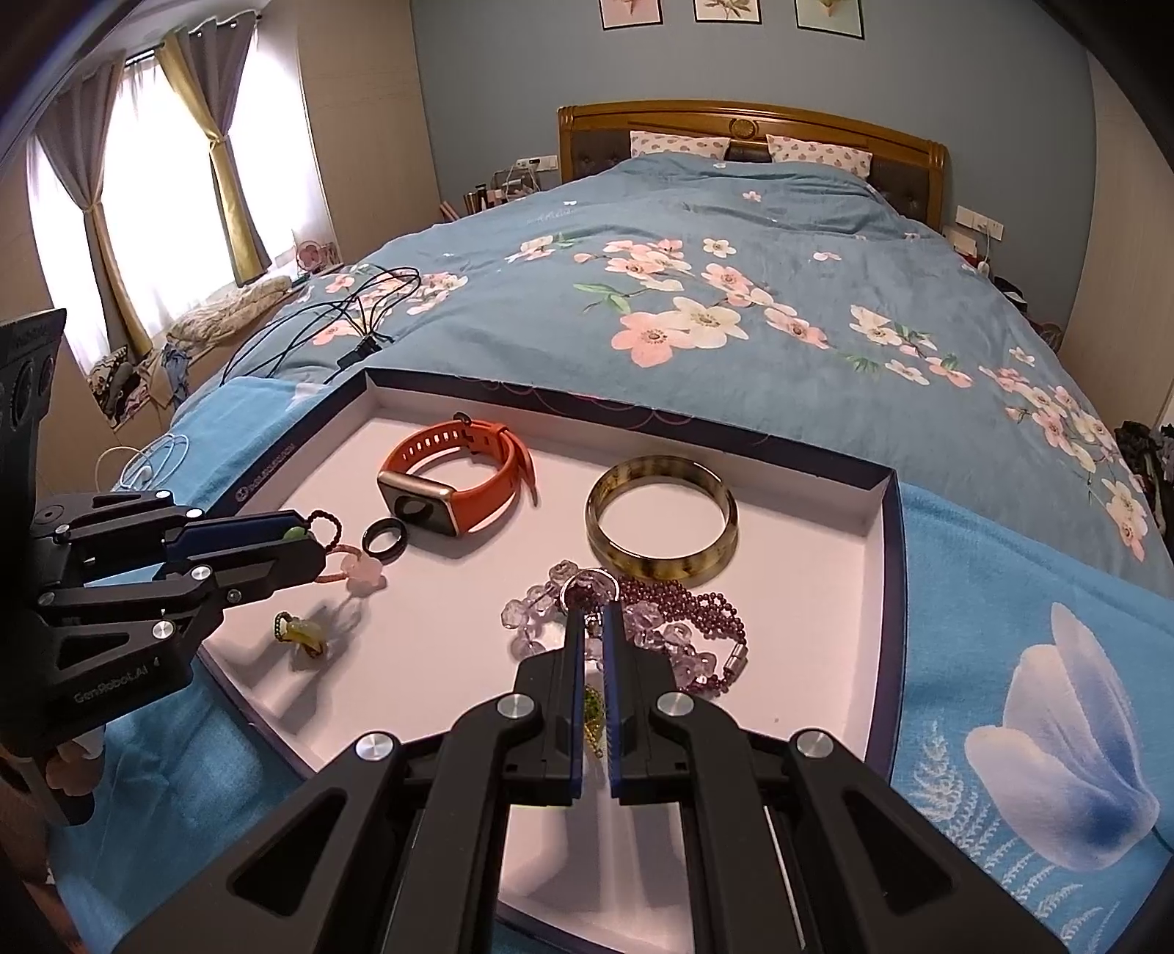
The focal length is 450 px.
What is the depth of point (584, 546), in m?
0.182
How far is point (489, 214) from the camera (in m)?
1.154
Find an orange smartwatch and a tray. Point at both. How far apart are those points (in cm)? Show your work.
Orange smartwatch: pixel (422, 501), depth ≈ 17.9 cm
Tray: pixel (593, 875), depth ≈ 9.8 cm
Gap across the image ≈ 13.0 cm
Depth gap = 17.9 − 9.8 = 8.1 cm
Distance = √(gap across the image² + depth gap²) = √(13.0² + 8.1²) = 15.3 cm
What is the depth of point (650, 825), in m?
0.108
